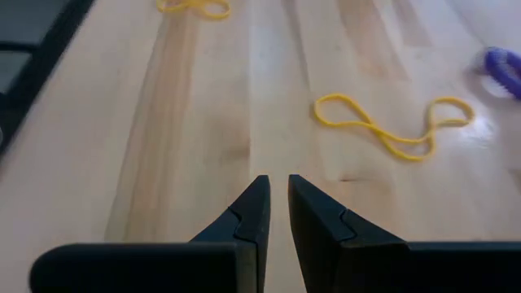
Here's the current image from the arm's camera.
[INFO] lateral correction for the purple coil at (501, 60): right by 0.200 m
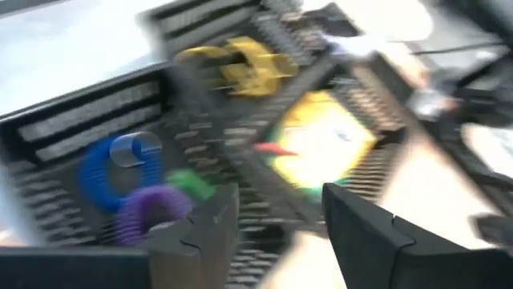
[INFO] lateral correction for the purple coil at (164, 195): left by 0.076 m
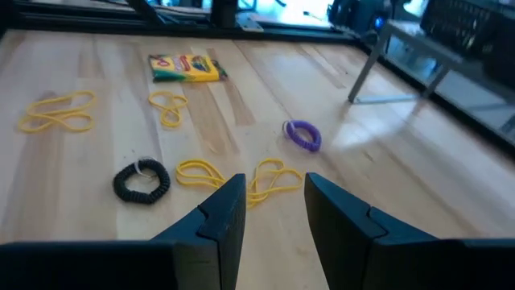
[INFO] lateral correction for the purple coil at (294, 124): right by 0.040 m
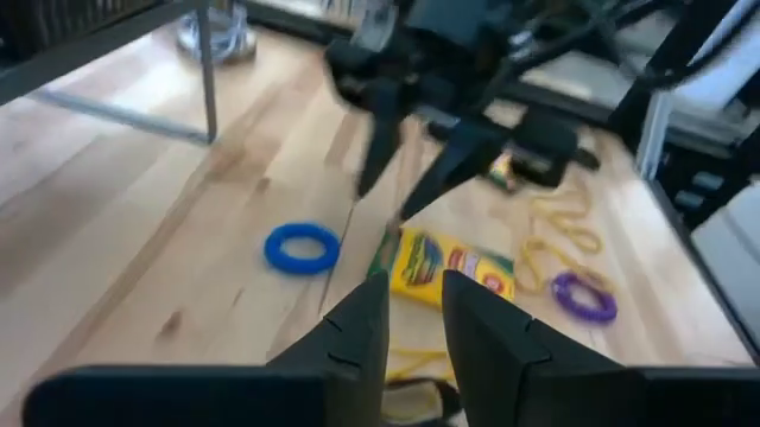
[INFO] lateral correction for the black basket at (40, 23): left by 0.159 m
